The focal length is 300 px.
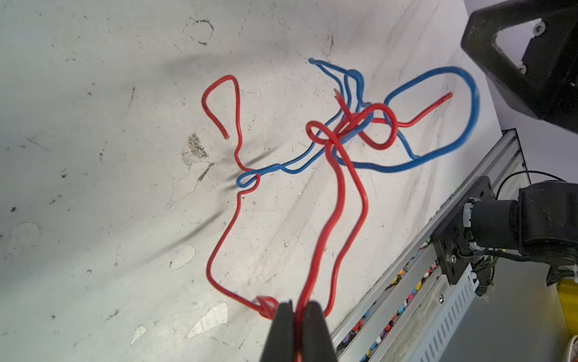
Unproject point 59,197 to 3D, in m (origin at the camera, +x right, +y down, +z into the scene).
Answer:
(-0.127, 0.007, 0.176)

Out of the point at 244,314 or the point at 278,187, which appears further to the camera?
the point at 278,187

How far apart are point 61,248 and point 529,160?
80.1cm

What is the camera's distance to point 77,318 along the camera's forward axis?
179 mm

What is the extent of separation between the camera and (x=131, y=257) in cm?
19.6

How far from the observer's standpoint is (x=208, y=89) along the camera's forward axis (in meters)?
0.230

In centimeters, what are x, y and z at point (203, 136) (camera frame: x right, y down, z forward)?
(-6.2, -3.1, 22.6)

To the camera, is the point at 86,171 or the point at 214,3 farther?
the point at 214,3

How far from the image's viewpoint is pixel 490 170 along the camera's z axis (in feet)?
1.749

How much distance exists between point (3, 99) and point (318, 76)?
0.233 metres

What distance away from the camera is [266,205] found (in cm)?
25.4

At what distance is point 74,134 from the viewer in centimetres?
18.1

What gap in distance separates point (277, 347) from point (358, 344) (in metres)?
0.266

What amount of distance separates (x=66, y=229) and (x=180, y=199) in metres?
0.063

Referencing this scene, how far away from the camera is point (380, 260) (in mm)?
335

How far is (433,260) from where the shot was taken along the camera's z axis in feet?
1.321

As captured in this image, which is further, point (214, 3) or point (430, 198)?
point (430, 198)
